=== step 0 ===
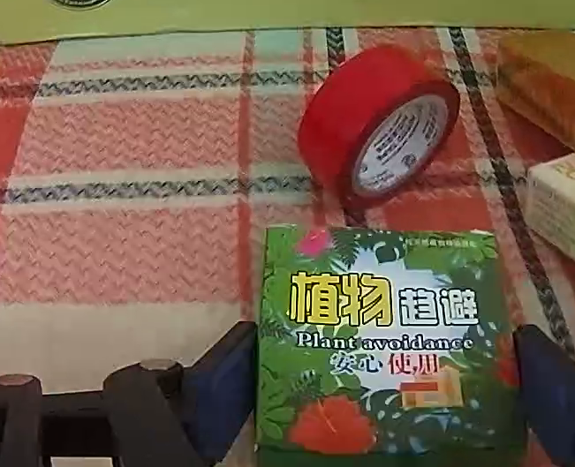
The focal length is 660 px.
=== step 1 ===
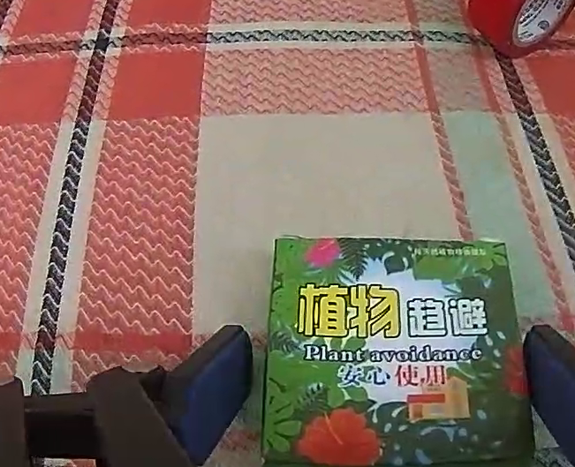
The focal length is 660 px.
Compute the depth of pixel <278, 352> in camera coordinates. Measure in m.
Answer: 0.138 metres
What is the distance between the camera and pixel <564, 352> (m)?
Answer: 0.121 metres
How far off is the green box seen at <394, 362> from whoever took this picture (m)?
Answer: 0.134 metres
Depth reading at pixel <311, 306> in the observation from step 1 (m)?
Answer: 0.144 metres
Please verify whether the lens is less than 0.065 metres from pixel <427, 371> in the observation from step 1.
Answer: No
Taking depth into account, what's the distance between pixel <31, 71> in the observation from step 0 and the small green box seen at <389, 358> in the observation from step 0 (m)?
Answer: 0.183 metres
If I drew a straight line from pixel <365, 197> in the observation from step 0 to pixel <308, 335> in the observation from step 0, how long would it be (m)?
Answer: 0.063 metres
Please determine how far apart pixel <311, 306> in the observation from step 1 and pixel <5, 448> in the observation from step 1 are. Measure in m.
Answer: 0.078 metres
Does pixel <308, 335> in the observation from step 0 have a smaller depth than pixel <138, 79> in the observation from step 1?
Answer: Yes
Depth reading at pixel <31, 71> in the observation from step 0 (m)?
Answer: 0.239 metres
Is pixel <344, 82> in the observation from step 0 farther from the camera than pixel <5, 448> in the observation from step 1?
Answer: Yes
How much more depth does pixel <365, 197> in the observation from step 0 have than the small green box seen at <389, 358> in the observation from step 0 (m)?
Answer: 0.056 metres
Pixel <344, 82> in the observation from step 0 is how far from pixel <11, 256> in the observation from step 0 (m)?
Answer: 0.112 metres
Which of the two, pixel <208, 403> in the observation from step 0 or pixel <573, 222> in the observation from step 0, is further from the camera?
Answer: Pixel <573, 222> in the observation from step 0
